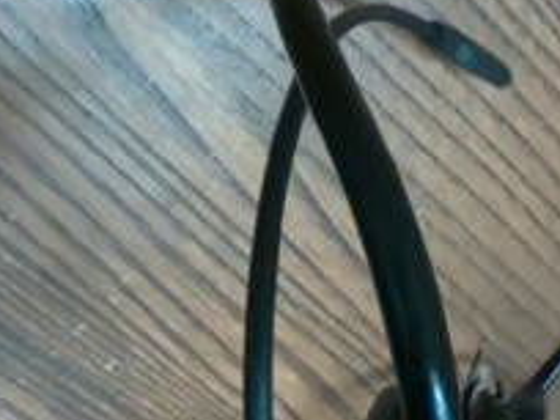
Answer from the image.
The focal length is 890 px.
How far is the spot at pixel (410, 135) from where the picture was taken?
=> Roughly 24.1 cm.
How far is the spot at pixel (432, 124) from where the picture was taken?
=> Roughly 24.2 cm.
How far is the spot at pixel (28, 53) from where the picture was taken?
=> Roughly 20.1 cm.
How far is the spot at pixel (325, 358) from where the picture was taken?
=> Roughly 25.4 cm.
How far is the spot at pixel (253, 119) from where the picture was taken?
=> Roughly 22.3 cm.
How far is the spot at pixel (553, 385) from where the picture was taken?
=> Roughly 29.1 cm.
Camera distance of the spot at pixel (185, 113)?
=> The camera is 21.7 cm from the spot at pixel (185, 113).
